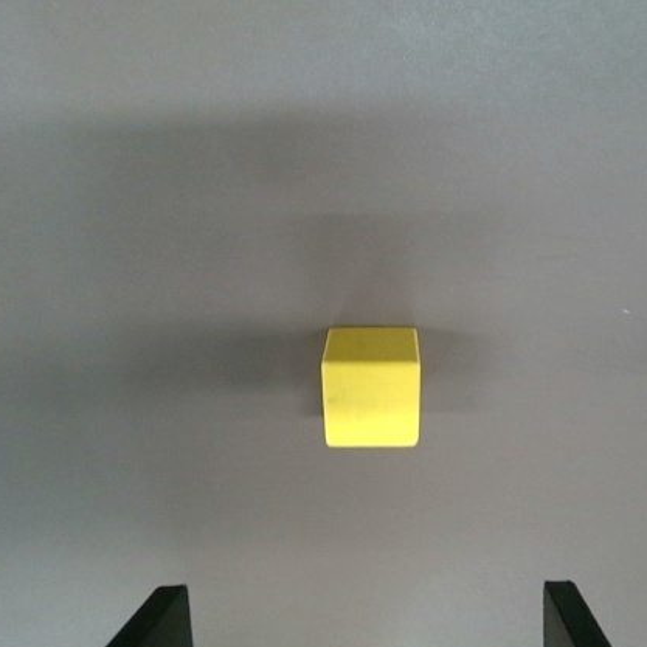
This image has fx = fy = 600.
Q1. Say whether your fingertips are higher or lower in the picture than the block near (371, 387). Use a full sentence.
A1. In the picture, the fingertips appear lower than the block near (371, 387).

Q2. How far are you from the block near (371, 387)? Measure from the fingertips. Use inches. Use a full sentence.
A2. The straight-line distance between the gripper tips and the block near (371, 387) is 5.7 inches.

